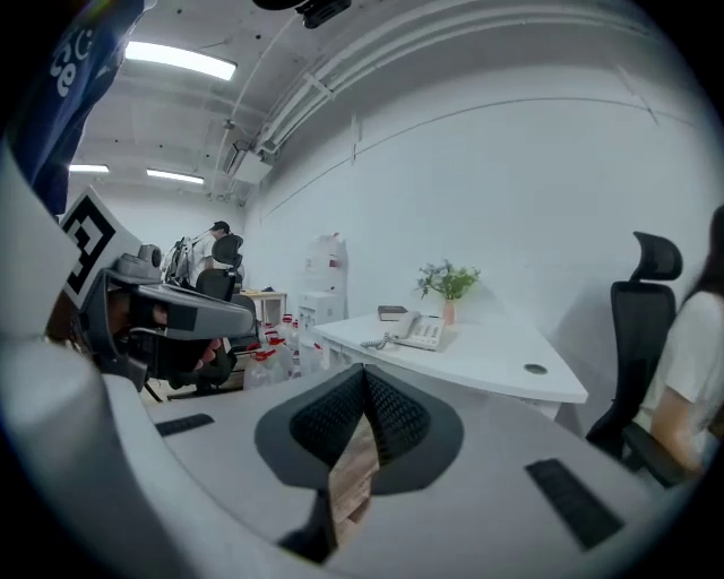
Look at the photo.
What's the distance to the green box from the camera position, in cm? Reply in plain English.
I can't find the green box in this picture.
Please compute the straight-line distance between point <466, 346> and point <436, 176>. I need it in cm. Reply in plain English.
I'd say 101.3 centimetres.
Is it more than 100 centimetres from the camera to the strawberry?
I can't see the strawberry here.
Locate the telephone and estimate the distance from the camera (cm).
<419, 331>, 57.0 centimetres
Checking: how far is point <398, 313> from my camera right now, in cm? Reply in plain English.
Roughly 88.6 centimetres from the viewpoint.
